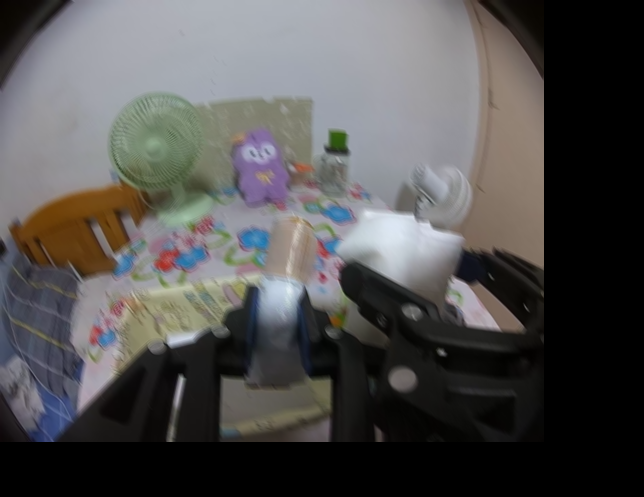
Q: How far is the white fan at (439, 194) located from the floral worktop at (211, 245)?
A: 83 centimeters.
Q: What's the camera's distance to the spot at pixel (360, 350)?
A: 6 centimeters.
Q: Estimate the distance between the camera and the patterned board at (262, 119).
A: 56 centimeters.
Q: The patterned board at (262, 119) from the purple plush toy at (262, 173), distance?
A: 19 centimeters.
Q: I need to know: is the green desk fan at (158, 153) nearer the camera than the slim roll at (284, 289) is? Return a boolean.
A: False
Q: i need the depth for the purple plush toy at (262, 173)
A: 53 centimeters.
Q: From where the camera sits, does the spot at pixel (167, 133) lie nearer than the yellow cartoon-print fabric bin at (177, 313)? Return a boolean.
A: False
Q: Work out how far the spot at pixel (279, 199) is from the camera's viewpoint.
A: 56 centimeters.
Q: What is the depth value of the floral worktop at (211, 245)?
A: 43 centimeters.
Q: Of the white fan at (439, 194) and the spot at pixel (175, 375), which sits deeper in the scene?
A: The white fan at (439, 194).
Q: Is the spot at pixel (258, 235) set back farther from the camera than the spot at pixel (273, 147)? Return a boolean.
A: False
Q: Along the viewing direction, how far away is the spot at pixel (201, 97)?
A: 48 centimeters.
